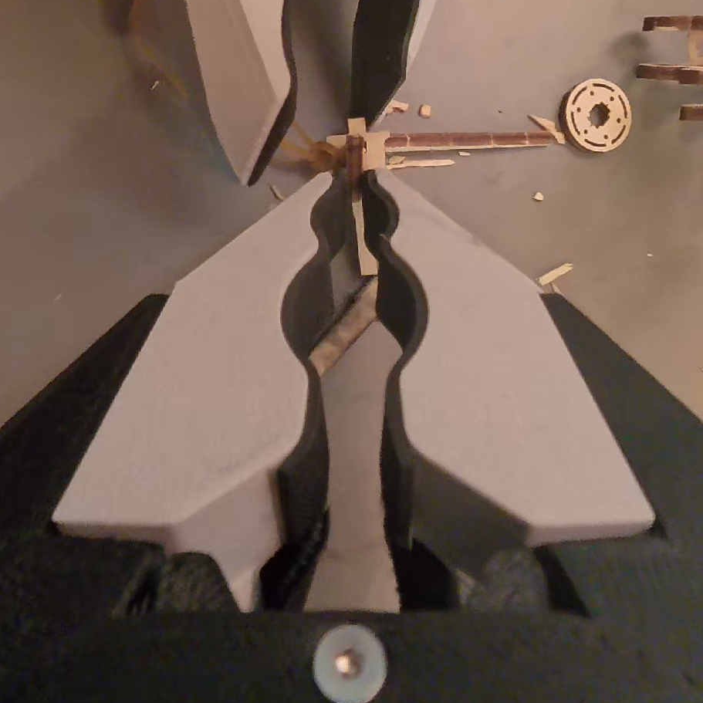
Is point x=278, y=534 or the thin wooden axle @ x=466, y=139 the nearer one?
Point x=278, y=534
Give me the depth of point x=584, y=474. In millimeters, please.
Roughly 72 millimeters
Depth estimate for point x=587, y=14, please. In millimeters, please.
Roughly 163 millimeters
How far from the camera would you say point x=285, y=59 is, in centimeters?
Roughly 10 centimeters
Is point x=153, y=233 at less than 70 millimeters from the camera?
No
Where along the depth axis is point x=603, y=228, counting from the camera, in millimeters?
Roughly 175 millimeters
